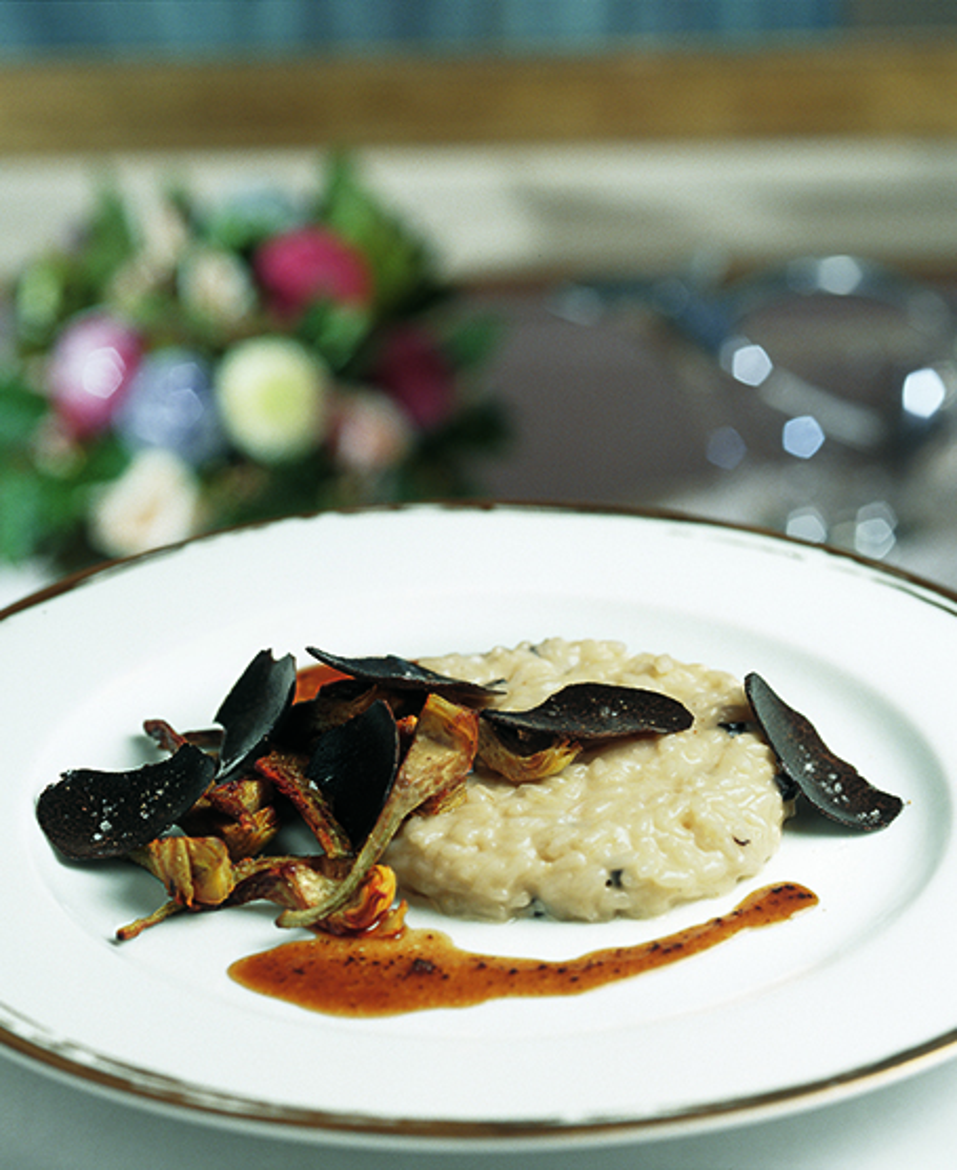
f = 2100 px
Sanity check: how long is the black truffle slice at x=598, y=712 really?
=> 4.5 centimetres
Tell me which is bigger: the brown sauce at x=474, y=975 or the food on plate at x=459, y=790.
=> the food on plate
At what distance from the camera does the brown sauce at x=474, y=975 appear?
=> 42.3 centimetres
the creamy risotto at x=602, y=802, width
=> 8.5 centimetres
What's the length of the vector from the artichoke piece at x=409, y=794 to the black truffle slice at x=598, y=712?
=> 4.6 centimetres
